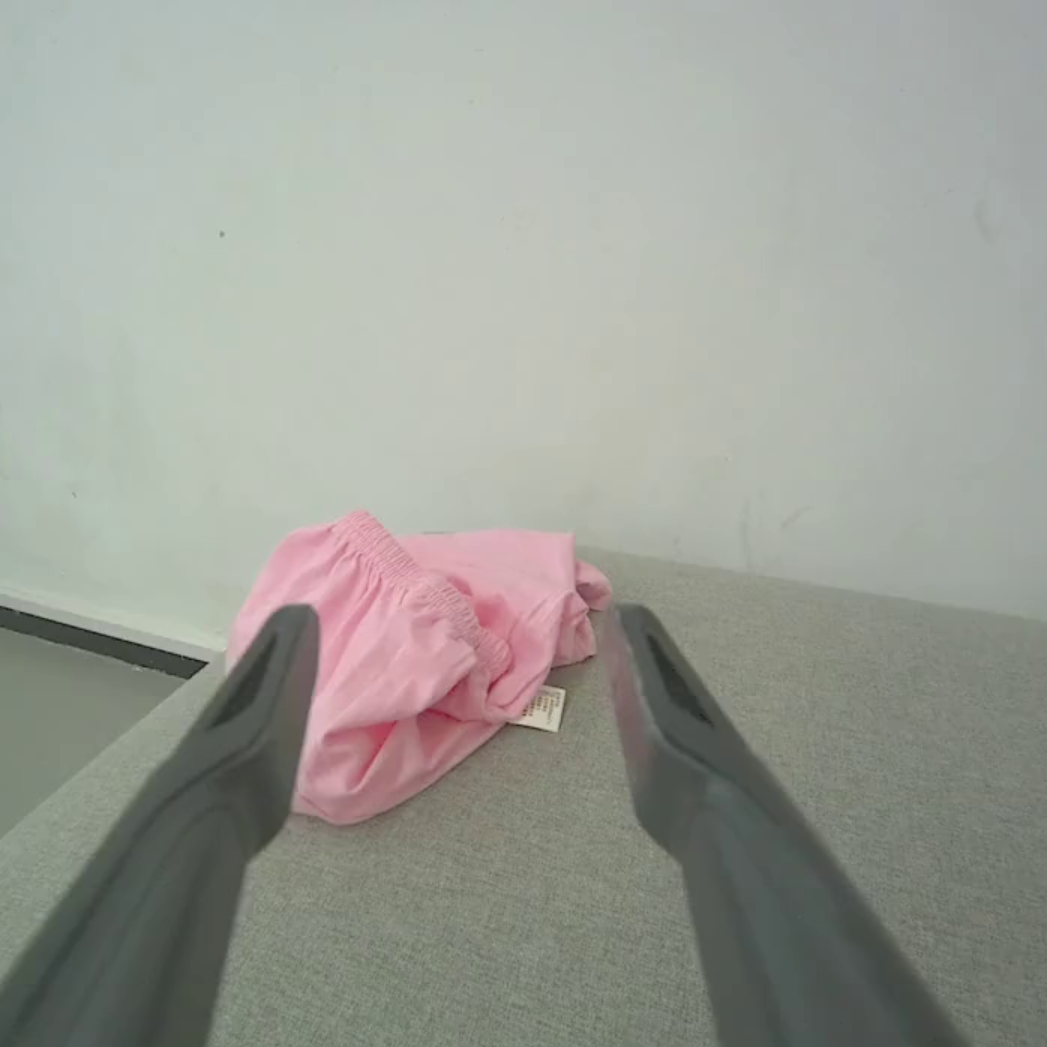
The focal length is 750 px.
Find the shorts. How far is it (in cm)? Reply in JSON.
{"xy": [419, 659], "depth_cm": 30.6}
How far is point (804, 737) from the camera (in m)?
0.34
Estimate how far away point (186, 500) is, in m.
0.89
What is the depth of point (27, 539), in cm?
103.4
